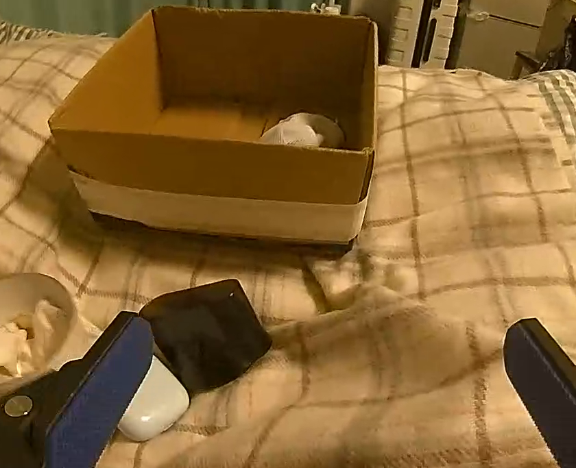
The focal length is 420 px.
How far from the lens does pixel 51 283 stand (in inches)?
8.06

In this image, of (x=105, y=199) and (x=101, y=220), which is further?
(x=101, y=220)

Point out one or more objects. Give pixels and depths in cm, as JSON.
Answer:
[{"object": "bed", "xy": [468, 353], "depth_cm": 16.3}, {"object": "white crumpled cloth", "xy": [304, 130], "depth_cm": 31.1}]

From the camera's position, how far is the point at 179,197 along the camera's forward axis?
0.278 m

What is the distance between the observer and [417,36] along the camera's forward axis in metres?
1.696

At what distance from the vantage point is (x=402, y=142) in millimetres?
362

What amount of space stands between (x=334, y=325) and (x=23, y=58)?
1.458 feet

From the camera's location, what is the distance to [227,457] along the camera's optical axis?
0.558 feet

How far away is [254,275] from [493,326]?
166 millimetres

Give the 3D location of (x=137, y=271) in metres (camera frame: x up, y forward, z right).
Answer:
(-0.029, 0.298, -0.111)

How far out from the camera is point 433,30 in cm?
166.0

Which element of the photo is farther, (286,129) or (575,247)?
(286,129)

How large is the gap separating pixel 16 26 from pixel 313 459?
0.837 metres

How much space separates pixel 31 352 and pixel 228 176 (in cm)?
16.3

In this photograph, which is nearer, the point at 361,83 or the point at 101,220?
the point at 101,220

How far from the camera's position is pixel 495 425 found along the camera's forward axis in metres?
0.127

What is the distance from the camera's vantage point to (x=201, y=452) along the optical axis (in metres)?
0.182

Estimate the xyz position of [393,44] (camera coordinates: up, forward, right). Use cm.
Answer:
(87.0, 176.1, 47.7)
